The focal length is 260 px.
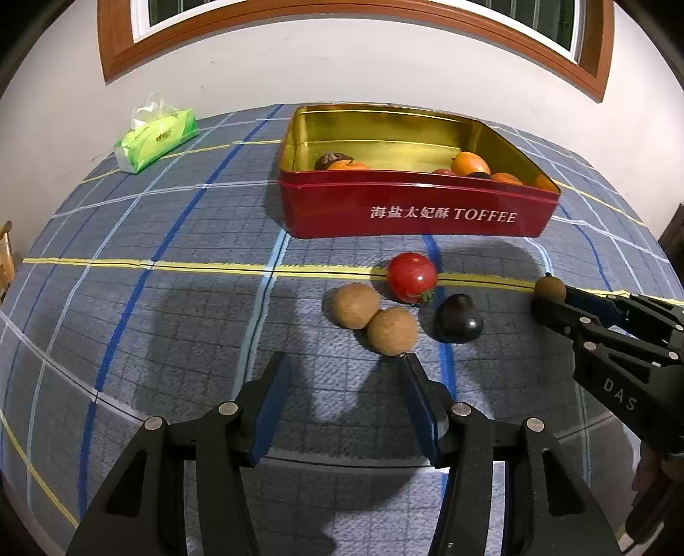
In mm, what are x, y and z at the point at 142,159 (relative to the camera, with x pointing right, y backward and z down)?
(-298, -271, -193)

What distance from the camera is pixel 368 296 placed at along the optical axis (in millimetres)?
130

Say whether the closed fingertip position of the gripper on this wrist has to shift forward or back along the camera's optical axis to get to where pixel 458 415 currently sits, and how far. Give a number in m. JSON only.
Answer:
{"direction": "back", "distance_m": 0.060}

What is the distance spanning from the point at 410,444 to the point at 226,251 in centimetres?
16.6

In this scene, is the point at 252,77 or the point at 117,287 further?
the point at 252,77

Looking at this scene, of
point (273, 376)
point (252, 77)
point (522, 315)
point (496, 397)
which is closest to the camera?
point (273, 376)

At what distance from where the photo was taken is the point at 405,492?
0.09 metres

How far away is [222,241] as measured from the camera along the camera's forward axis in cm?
18.0

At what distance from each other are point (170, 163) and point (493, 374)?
1.399 ft

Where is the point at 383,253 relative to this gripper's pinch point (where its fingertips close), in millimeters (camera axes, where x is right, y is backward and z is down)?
(27, -41, -58)

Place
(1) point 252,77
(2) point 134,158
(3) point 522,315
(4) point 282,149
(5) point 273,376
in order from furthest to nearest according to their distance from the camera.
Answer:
(1) point 252,77 → (2) point 134,158 → (4) point 282,149 → (3) point 522,315 → (5) point 273,376

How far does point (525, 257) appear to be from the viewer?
0.18 meters

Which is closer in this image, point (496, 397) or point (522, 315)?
point (496, 397)

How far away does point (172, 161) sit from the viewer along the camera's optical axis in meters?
0.28

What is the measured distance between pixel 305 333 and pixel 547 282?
15.8 cm

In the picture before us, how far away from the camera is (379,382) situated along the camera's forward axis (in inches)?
4.81

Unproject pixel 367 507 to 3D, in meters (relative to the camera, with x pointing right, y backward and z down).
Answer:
(0.010, -0.086, 0.095)

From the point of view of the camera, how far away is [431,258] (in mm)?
168

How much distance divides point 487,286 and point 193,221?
23.5 centimetres

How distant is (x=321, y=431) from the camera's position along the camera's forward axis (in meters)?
0.11

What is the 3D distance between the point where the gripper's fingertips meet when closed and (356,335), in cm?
1.4

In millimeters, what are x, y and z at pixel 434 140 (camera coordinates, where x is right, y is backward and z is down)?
(118, -286, -192)

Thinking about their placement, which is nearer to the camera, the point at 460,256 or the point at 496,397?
the point at 496,397

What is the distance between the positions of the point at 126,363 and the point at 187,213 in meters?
0.14

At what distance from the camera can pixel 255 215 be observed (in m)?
0.20

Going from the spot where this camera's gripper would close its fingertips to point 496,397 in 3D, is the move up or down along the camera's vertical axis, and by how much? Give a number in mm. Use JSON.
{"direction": "down", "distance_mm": 23}

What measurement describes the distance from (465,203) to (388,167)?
11.4 cm
